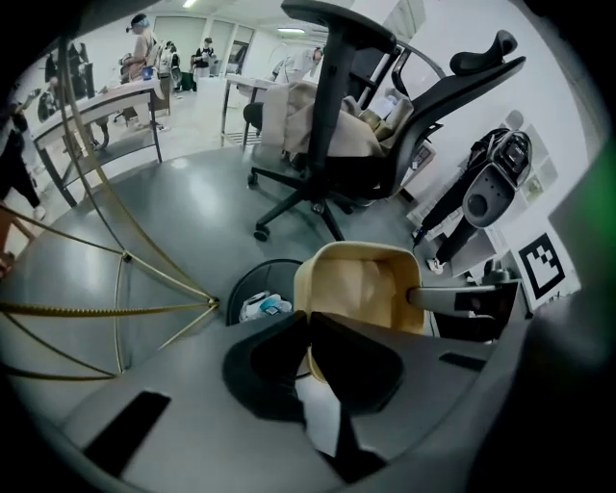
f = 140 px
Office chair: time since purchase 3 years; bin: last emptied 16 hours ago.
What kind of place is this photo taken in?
An indoor office or lab room
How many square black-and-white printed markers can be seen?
One
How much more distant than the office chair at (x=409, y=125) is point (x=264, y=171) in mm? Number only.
451
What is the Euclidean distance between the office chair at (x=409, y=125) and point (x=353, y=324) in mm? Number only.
441
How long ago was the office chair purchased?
The office chair was purchased 3 years ago.
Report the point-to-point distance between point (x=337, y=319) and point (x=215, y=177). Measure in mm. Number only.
918
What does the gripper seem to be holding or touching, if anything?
Something white, possibly paper or tissue
